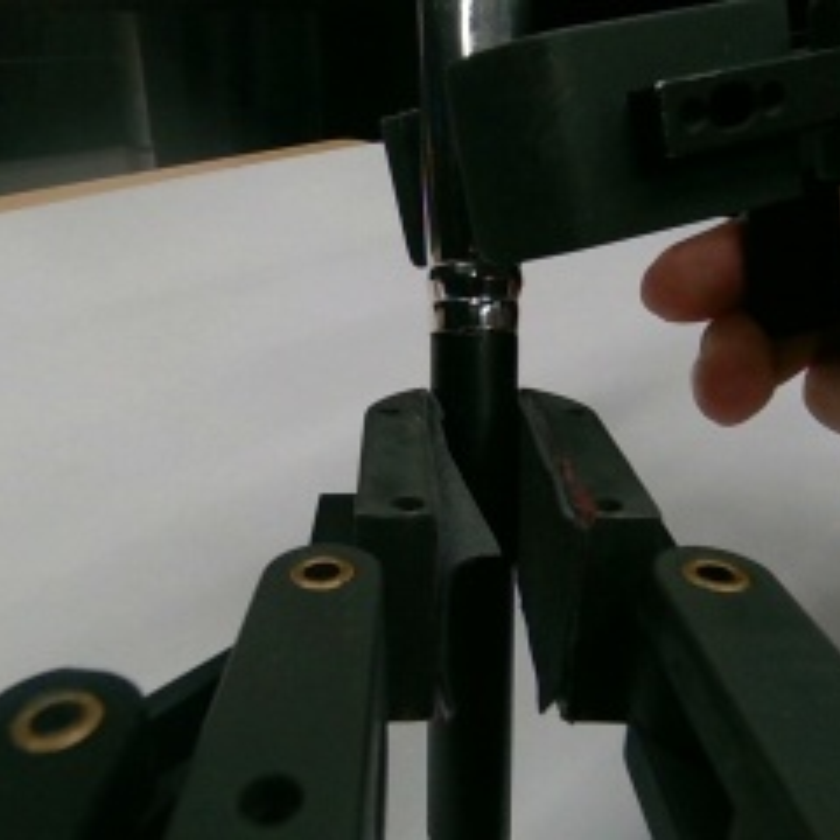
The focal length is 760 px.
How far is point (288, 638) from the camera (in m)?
0.06
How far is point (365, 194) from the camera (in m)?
0.48
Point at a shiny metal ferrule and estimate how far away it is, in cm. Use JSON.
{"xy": [474, 288], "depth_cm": 8.8}
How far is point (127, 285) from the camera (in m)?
0.34
